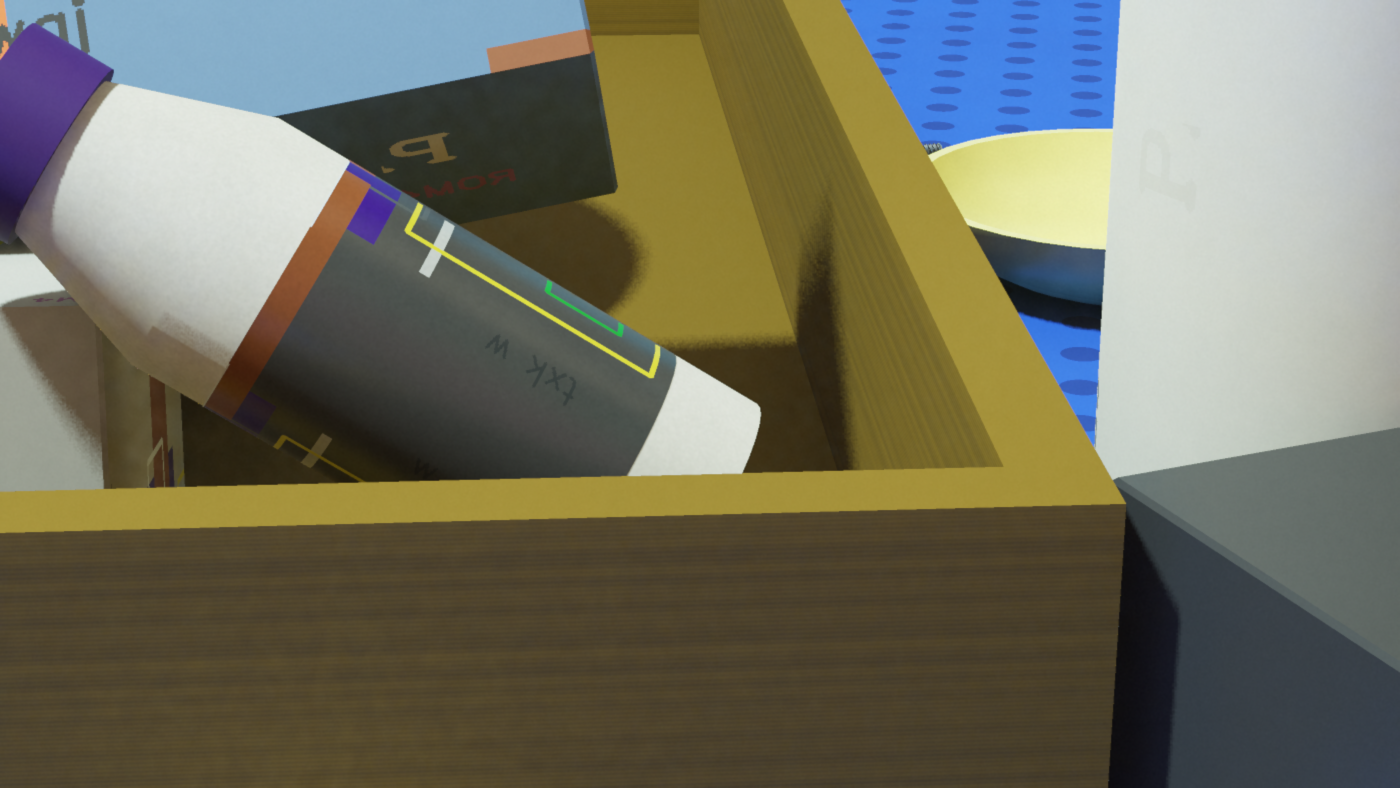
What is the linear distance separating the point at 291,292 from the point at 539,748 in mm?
74

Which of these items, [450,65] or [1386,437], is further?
[450,65]

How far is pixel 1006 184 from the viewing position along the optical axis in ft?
2.322

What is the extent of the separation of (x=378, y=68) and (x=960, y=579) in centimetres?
15.5

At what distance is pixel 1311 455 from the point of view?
375 millimetres

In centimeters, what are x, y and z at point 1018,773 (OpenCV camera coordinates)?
(4.3, 5.2, 36.1)

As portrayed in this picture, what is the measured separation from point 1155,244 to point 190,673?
0.531ft

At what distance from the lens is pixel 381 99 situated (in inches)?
17.70

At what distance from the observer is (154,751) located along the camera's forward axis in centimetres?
35.0

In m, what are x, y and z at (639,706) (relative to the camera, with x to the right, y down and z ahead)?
(-0.008, 0.042, 0.353)

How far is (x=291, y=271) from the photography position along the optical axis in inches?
14.75

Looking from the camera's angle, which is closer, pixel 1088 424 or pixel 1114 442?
pixel 1114 442

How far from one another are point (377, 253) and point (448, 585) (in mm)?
58

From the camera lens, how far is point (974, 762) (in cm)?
35.9

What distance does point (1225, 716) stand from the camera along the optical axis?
1.145 ft

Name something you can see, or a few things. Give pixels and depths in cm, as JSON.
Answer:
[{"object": "bottle", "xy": [330, 296], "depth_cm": 37.6}]

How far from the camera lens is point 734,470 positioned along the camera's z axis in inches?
15.31
